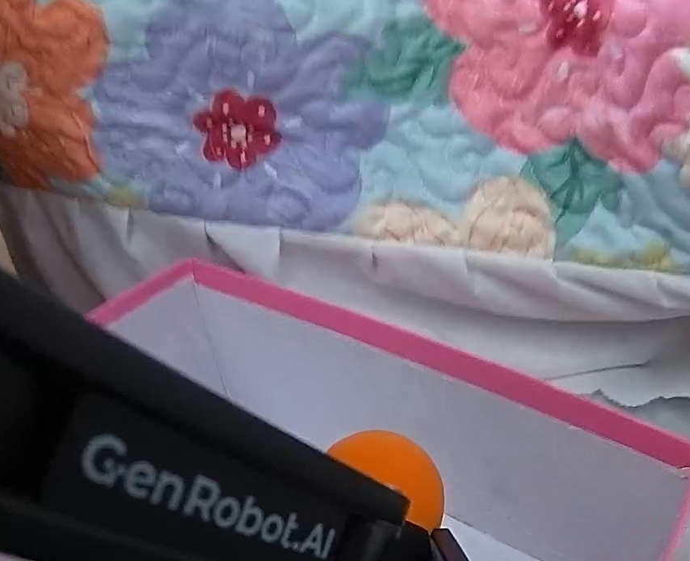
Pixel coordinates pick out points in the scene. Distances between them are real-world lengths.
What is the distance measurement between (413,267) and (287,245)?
72 millimetres

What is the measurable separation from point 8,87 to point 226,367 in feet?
0.766

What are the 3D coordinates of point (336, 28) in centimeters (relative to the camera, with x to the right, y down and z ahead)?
(-0.5, -13.4, 30.0)

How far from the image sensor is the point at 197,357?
364mm

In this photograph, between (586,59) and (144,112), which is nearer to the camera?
(586,59)

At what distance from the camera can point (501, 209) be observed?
30.6 cm

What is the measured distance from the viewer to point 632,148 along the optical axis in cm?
25.2

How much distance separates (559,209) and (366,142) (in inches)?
4.21

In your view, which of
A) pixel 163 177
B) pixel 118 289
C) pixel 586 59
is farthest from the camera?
pixel 118 289

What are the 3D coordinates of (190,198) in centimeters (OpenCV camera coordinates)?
(-8.9, -4.9, 34.3)

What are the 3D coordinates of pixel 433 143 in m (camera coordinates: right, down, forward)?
(0.046, -0.074, 0.316)

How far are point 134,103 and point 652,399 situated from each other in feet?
1.076

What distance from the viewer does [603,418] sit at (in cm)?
20.3

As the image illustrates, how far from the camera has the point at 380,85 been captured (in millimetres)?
313

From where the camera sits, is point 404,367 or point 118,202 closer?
point 404,367

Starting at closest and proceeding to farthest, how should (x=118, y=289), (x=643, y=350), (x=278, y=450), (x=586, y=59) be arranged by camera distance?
(x=278, y=450) < (x=586, y=59) < (x=643, y=350) < (x=118, y=289)

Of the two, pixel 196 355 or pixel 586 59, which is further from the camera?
pixel 196 355

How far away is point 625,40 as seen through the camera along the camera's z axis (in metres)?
0.230

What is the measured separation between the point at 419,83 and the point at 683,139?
14.0cm

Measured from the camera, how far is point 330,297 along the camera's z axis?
0.346 metres

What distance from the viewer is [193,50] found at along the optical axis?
306mm

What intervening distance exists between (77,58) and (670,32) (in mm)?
300

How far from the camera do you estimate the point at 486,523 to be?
0.901 ft
